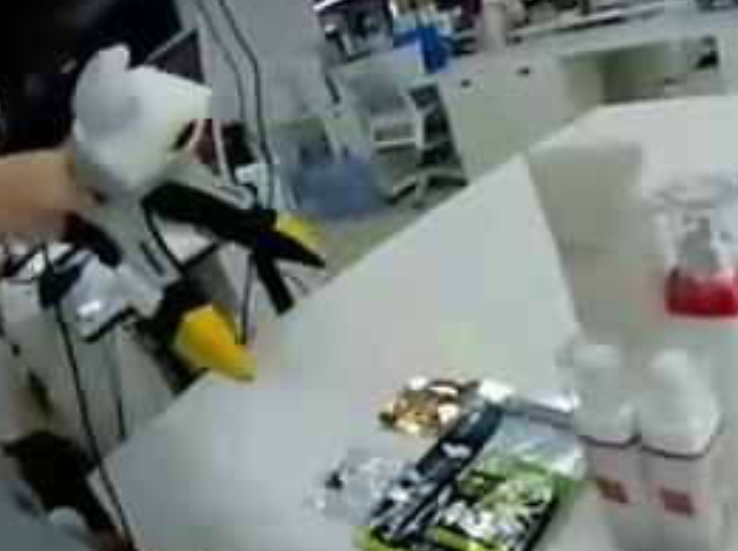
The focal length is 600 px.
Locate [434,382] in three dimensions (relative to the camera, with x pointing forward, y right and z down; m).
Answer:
(0.470, 0.051, 0.086)

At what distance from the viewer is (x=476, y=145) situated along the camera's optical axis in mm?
3105

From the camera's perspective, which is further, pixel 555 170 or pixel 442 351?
pixel 442 351

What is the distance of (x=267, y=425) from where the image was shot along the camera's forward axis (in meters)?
0.517

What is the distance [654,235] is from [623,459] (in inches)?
3.70

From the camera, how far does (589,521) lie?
27.9 centimetres

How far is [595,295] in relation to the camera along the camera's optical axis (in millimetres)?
254

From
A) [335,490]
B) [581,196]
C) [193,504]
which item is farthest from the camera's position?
[193,504]

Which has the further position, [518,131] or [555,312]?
[518,131]

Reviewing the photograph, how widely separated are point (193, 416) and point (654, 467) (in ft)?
1.633

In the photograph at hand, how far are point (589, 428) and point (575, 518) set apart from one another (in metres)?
0.096

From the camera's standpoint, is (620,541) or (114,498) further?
(114,498)

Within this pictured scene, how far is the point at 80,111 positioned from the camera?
313mm

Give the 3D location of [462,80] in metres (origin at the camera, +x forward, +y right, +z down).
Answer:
(3.010, 0.450, -1.033)

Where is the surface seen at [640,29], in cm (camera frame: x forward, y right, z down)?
(272.1, 135.1, -134.2)

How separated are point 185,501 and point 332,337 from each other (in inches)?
9.38

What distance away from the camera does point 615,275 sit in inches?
9.49

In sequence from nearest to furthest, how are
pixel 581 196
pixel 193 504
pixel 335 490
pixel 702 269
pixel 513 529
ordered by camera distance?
pixel 702 269 < pixel 581 196 < pixel 513 529 < pixel 335 490 < pixel 193 504

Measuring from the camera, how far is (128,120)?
318 mm

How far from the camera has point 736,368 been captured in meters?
0.203

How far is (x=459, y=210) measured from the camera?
0.852 metres

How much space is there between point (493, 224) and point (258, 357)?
13.15 inches

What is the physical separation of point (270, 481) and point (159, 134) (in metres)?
0.264
